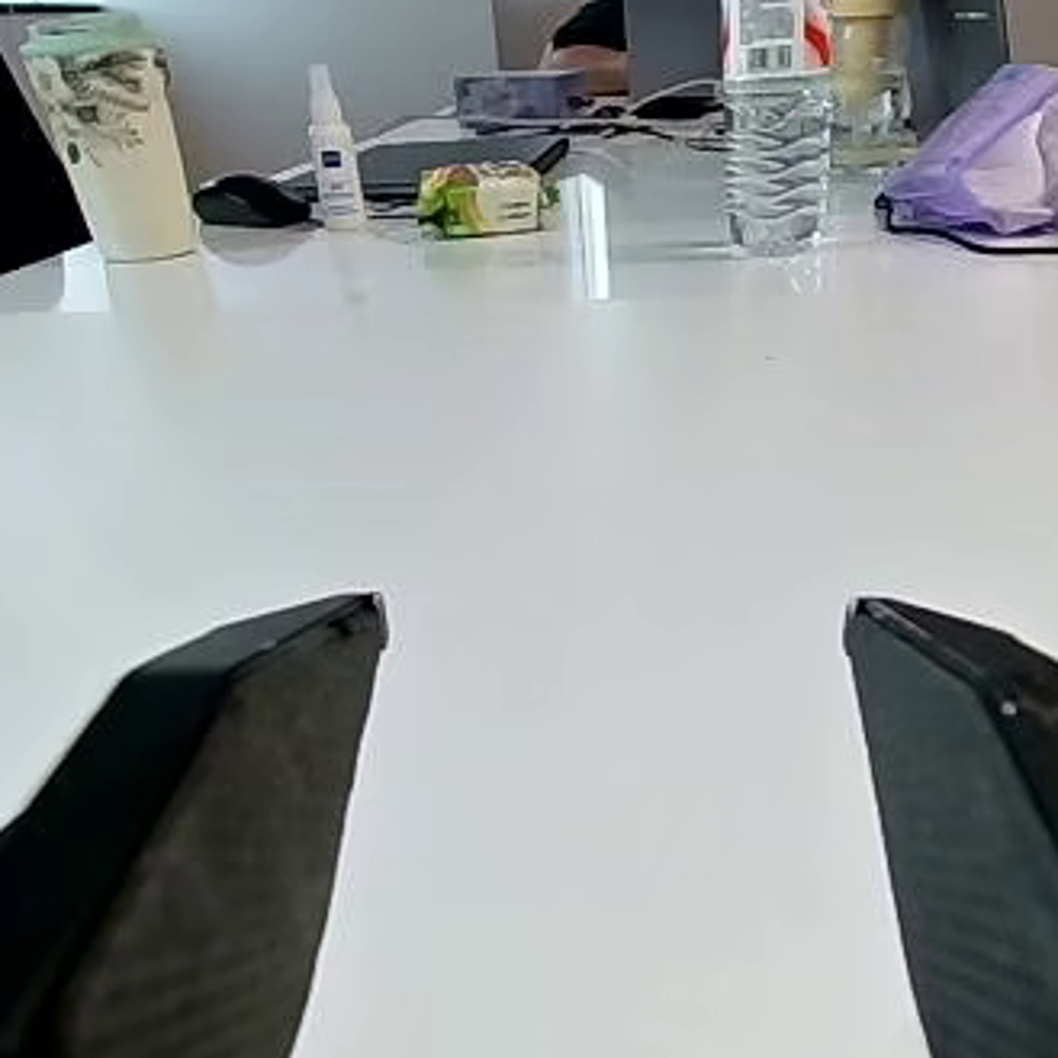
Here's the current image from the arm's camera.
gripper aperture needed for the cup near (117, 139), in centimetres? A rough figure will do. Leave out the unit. 7
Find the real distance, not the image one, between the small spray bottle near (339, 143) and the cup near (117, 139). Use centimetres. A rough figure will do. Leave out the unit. 16
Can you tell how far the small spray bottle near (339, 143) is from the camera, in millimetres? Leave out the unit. 742
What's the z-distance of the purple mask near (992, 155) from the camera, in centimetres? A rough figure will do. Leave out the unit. 63
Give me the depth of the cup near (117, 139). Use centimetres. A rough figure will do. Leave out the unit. 65
